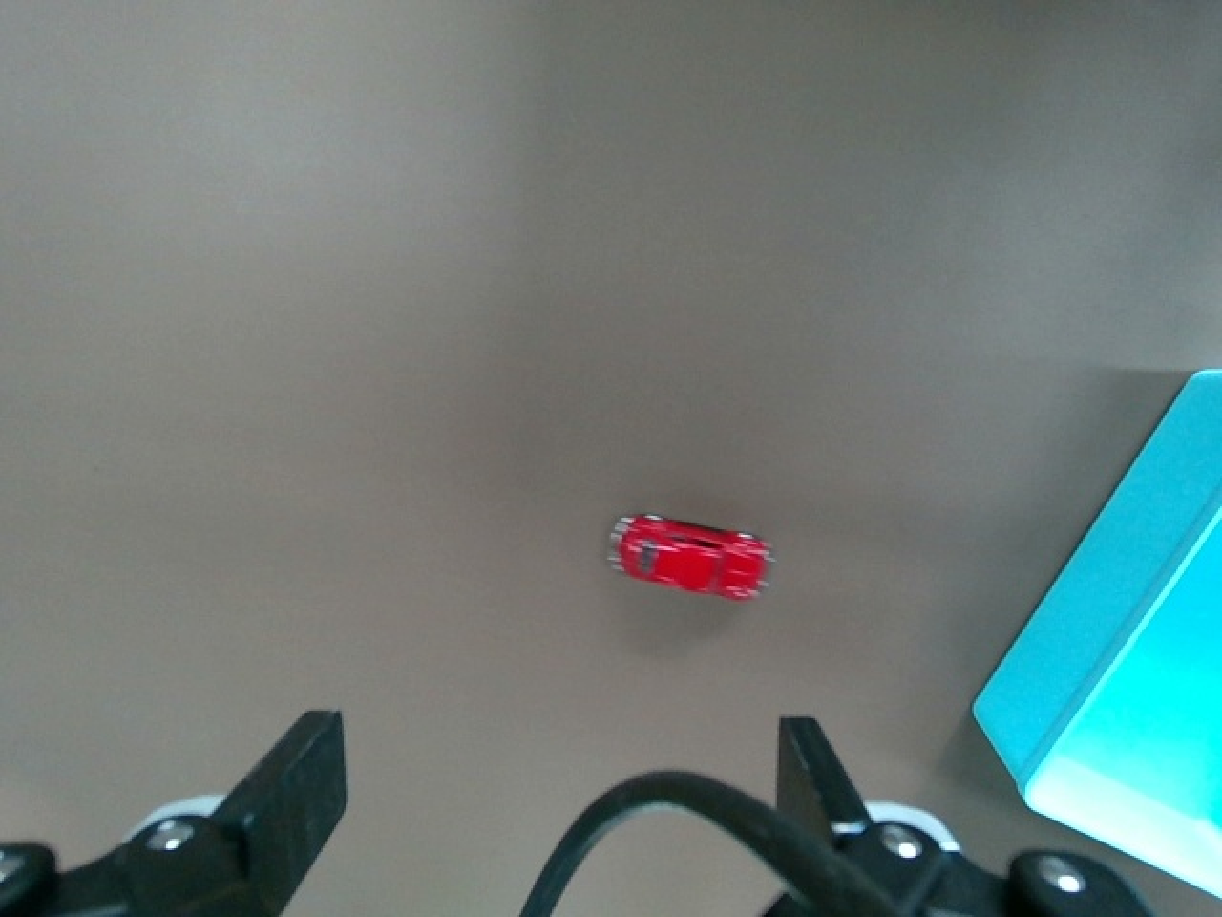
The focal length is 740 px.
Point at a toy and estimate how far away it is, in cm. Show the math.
Location: (690, 556)
Opposite edges: (612, 542), (765, 572)
Size in pixels = sqrt((765 - 612)^2 + (572 - 542)^2) = 156 px
Real size: about 9.8 cm
Depth = focal length * real size / size in pixels = 740 * 9.8 / 156 = 46.5 cm
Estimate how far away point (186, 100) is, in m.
0.413
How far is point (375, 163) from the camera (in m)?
0.418
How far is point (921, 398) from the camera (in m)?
0.451
